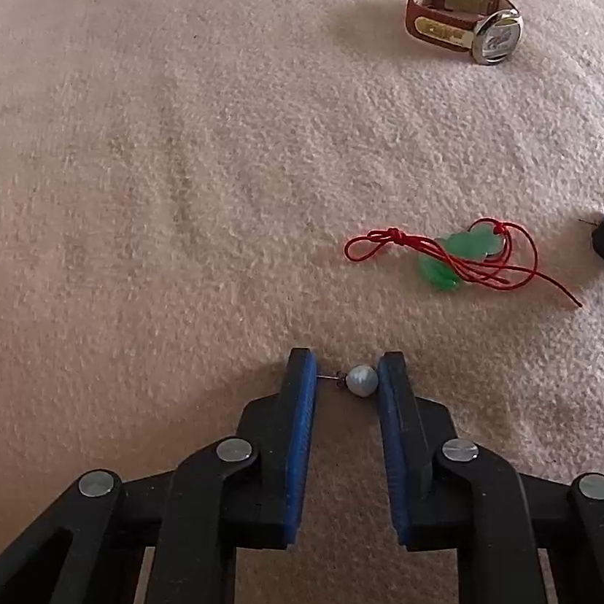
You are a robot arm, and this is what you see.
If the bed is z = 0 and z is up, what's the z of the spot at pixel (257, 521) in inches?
2 inches
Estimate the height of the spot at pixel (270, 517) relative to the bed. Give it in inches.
2 inches
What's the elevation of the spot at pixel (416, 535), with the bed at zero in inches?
2 inches
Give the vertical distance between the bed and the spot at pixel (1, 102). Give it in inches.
0 inches
